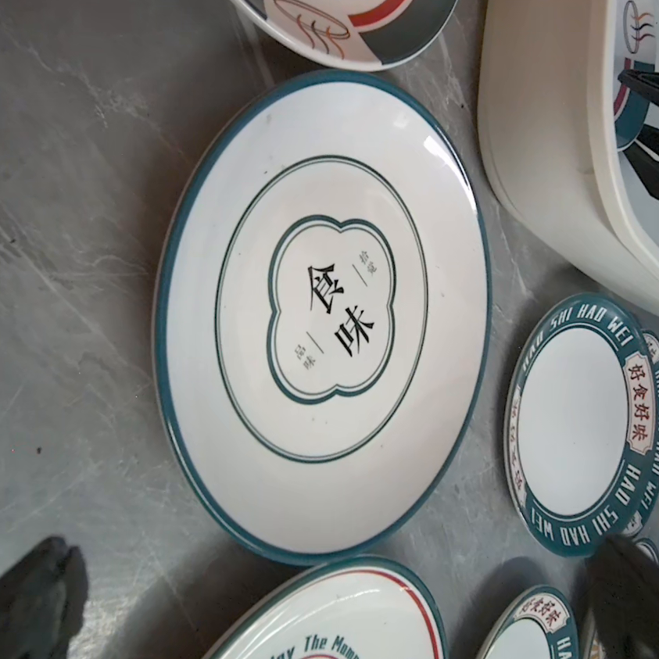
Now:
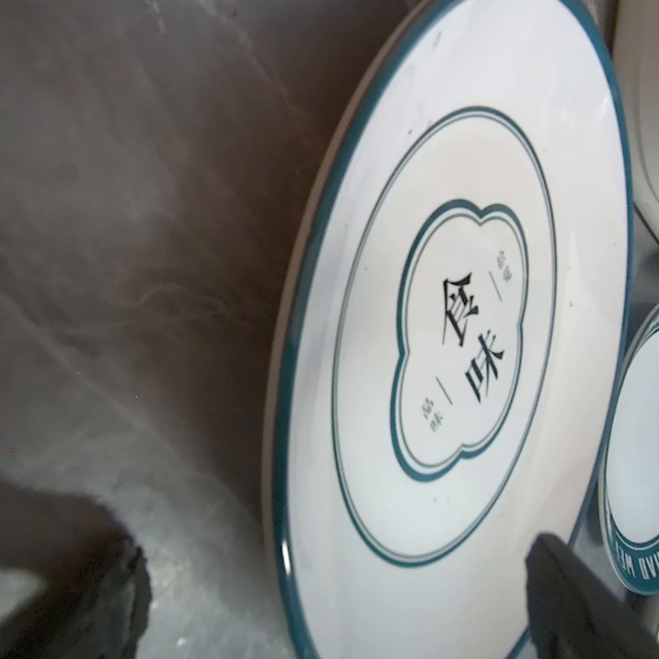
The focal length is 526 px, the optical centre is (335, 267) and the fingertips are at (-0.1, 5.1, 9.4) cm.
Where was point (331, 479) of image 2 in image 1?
[219, 387]
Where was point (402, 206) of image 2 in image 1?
[266, 217]
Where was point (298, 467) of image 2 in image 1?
[178, 368]
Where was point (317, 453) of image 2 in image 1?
[204, 367]
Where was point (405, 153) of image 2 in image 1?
[264, 185]
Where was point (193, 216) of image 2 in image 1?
[125, 220]
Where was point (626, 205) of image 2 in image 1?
[478, 221]
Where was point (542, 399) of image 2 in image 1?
[421, 364]
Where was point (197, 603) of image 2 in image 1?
[131, 444]
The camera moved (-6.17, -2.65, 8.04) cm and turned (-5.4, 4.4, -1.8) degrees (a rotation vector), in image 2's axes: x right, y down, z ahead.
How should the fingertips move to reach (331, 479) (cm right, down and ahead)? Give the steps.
In image 1: (219, 387)
Lens distortion: small
Corrected for the turn = (219, 387) rotated by (5.4, -4.4, 1.8) degrees = (175, 333)
Shift in x = 175 - 331 = -156 px
Pixels from centre = 175 - 335 = -160 px
Depth = (focal length * move right - pixels from centre * move ahead) / shift = (526 * (-6.17) - (-160) * 8.04) / (-156) = (-3245.42 - (-1286.4)) / (-156) = -1959.02 / (-156) = 12.6 cm
Right of the camera ~ -0.1 cm
Down from the camera ~ 4.8 cm
From the fingertips = (right, down, depth) - fingertips = (-0.1, 4.8, 12.6) - (-0.1, 5.1, 9.4) = (0.0, -0.3, 3.2) cm
If I closed now, would that point be between the fingertips? no
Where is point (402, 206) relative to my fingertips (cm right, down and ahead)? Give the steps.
In image 1: (266, 217)
Lens distortion: small
Corrected for the turn = (266, 217) rotated by (5.4, -4.4, 1.8) degrees = (226, 162)
Shift in x = 226 - 402 = -176 px
Pixels from centre = 226 - 335 = -109 px
Depth = (focal length * move right - pixels from centre * move ahead) / shift = (526 * (-6.17) - (-109) * 8.04) / (-176) = (-3245.42 - (-876.36)) / (-176) = -2369.06 / (-176) = 13.5 cm
Right of the camera = (x - centre x) * depth / focal length = (402 - 335) * 13.5 / 526 = 1.7 cm
Down from the camera = (y - centre y) * depth / focal length = (206 - 267) * 13.5 / 526 = -1.6 cm
From the fingertips = (right, down, depth) - fingertips = (1.7, -1.6, 13.5) - (-0.1, 5.1, 9.4) = (1.8, -6.7, 4.1) cm
If I closed now, would that point be between the fingertips? no
